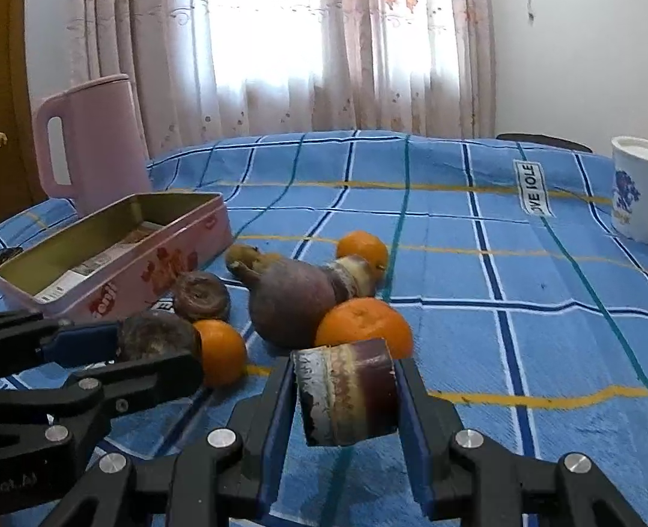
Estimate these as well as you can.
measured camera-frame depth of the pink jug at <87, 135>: 453 mm
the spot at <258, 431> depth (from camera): 81 mm
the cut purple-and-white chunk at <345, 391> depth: 103 mm
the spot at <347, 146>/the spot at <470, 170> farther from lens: The spot at <347, 146>
